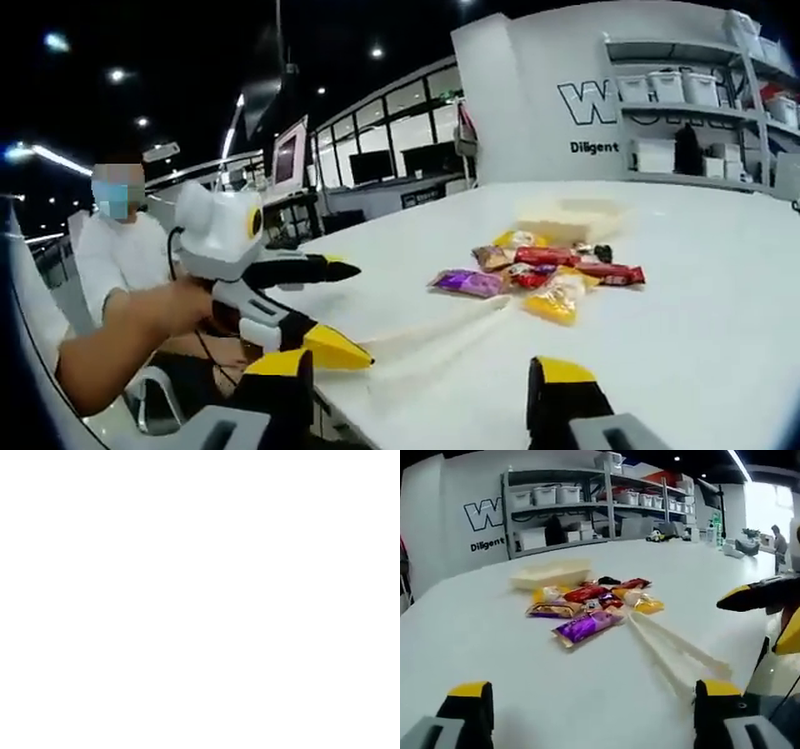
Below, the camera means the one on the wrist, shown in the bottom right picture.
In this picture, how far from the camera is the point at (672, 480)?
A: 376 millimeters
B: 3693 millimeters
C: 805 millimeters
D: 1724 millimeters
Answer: B
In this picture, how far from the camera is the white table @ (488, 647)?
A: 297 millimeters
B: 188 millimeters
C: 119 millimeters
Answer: B
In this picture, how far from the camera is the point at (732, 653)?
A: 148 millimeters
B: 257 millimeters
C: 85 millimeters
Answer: A
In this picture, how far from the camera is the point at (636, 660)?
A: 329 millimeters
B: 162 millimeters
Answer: B
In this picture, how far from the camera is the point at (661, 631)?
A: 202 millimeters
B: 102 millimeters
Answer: A
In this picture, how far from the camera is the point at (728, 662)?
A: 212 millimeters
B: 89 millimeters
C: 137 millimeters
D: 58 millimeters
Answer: C
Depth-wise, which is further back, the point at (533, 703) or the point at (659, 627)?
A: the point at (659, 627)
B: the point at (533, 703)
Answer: A
